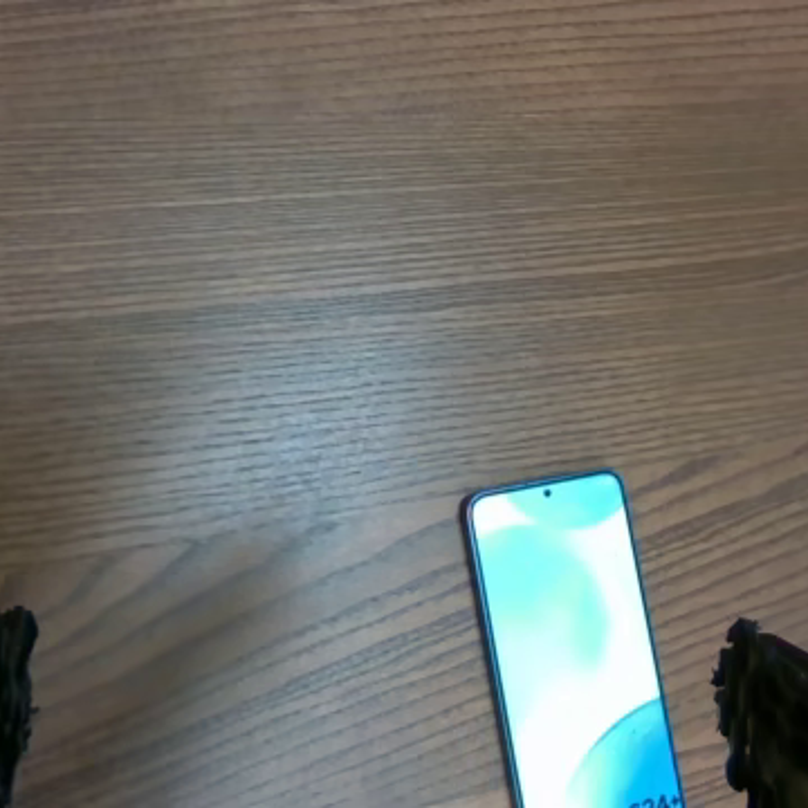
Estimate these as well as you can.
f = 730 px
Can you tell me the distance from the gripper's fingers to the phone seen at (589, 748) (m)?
around 0.252 m

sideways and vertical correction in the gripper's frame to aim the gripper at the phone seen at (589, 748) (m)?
right by 0.087 m; down by 0.191 m

